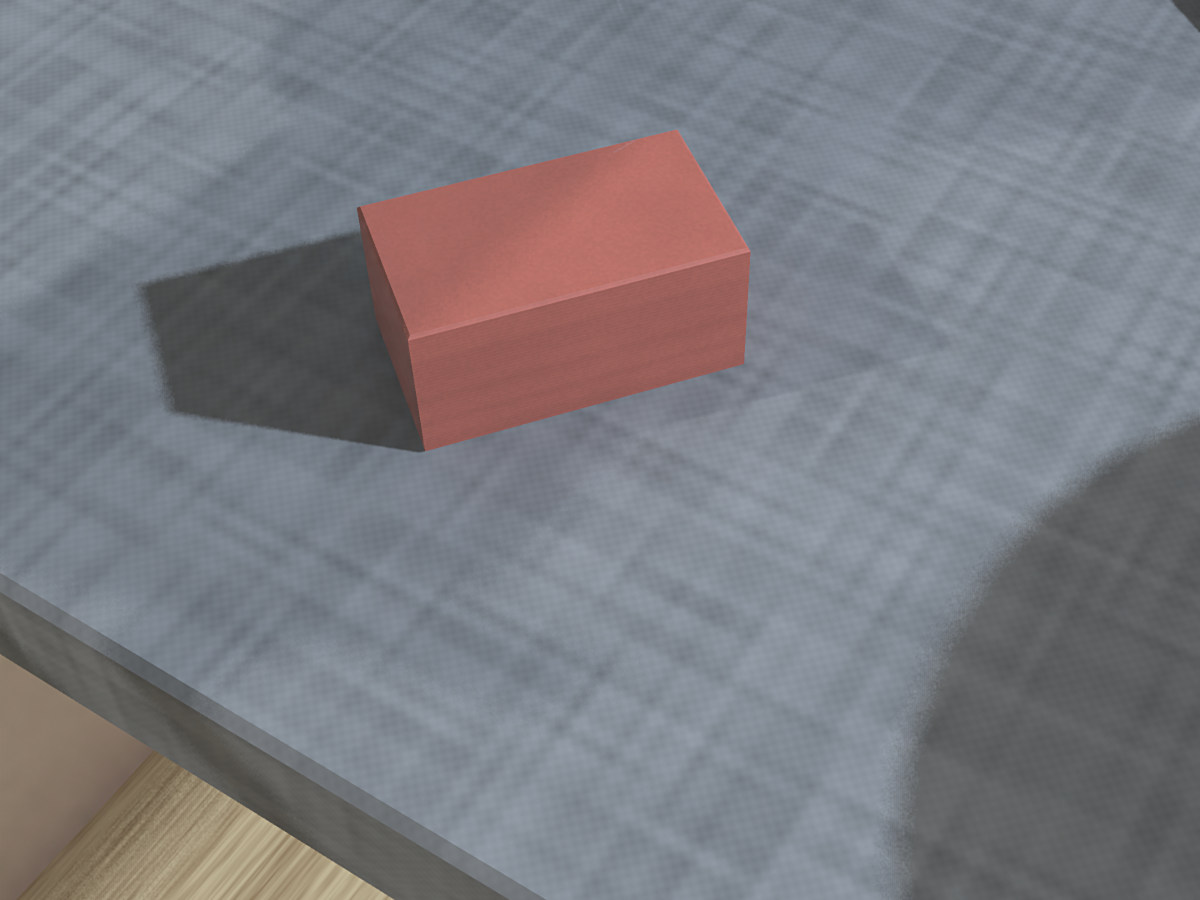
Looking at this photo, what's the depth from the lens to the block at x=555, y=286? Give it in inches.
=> 10.7 inches
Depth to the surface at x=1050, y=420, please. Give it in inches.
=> 11.3 inches
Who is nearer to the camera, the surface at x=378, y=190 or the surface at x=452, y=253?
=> the surface at x=452, y=253
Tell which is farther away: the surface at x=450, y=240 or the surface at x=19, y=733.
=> the surface at x=19, y=733
